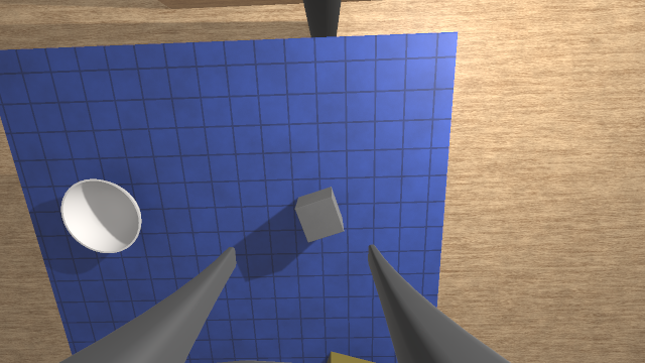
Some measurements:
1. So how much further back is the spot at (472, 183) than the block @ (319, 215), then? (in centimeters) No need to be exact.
70cm
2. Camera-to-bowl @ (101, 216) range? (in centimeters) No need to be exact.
49cm
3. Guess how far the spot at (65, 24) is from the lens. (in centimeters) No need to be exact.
101cm
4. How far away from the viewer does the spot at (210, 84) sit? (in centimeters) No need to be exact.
44cm
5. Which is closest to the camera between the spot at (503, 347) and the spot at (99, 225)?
the spot at (99, 225)
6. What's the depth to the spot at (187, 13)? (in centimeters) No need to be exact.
99cm
